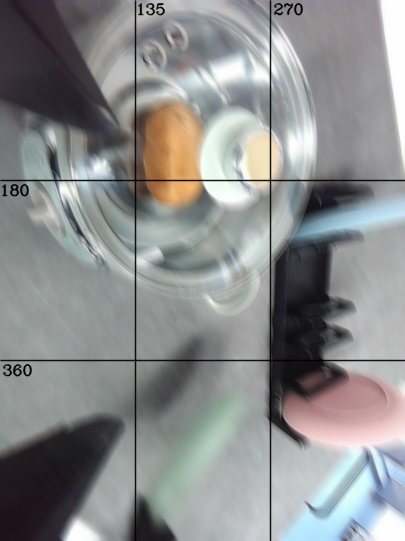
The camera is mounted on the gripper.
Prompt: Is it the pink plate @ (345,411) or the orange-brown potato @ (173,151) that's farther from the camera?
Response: the pink plate

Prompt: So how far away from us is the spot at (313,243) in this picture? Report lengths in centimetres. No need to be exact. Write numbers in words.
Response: fifty-nine centimetres

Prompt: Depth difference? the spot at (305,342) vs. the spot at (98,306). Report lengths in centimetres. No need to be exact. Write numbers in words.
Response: twenty-two centimetres

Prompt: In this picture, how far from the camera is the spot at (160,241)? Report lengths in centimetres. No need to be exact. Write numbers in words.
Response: forty-three centimetres

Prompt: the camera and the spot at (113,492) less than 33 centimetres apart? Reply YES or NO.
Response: NO

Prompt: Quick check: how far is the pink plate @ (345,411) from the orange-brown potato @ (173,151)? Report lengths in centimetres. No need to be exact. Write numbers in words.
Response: forty-four centimetres

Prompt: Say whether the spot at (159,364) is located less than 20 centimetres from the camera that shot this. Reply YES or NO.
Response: NO

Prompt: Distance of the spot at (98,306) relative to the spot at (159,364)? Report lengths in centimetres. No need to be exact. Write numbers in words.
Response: thirteen centimetres

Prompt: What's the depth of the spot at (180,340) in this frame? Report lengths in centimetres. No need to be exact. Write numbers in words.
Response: fifty-three centimetres

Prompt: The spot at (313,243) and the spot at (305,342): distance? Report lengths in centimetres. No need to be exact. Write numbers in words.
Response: eighteen centimetres

